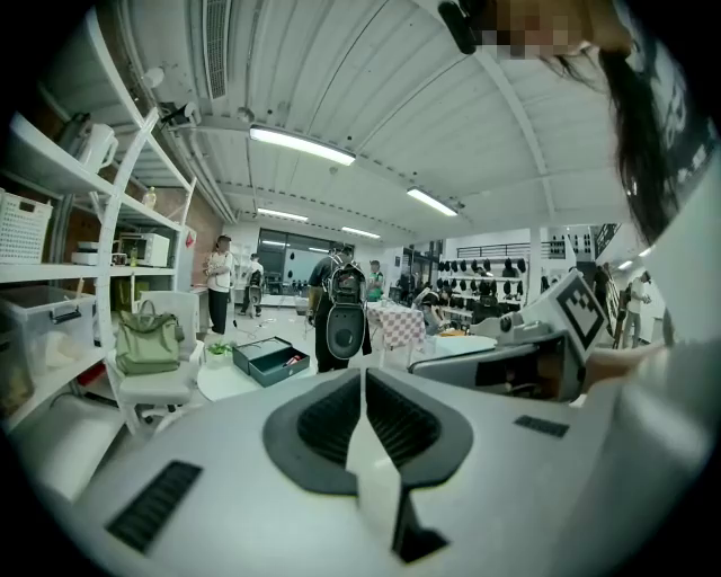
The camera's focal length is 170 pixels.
**Question:** Which of these is closer to the viewer: the spot at (x=301, y=236) or the spot at (x=291, y=366)? Tell me briefly.
**Answer:** The spot at (x=291, y=366).

**Question:** If you stretched a string from the spot at (x=301, y=236) straight to the box seen at (x=270, y=361), how long would it be (m)? Tell me briefly.
**Answer:** Somewhere around 4.67 m.

**Question:** Estimate the camera's range to the spot at (x=349, y=143). (in m) Tell me briefly.
**Answer:** Somewhere near 1.84 m.

**Question:** How distant is the spot at (x=219, y=290) from the spot at (x=291, y=366) (m)? Tell me briefly.
**Answer:** Straight line: 2.44 m.

**Question:** Identify whichever of the box seen at (x=270, y=361) and the spot at (x=435, y=255) lies farther from the camera. Answer in a sentence.
**Answer:** I'd go with the spot at (x=435, y=255).

**Question:** Let me know the depth of the spot at (x=432, y=193). (in m) Tell me briefly.
**Answer:** Close to 2.78 m.

**Question:** does the spot at (x=219, y=290) sit further than 1 m away from the lens
(Y/N)
**Answer:** Y.

**Question:** So how far away from us is the spot at (x=251, y=202) in this picture (m)? Tell me briefly.
**Answer:** 3.55 m from the camera.

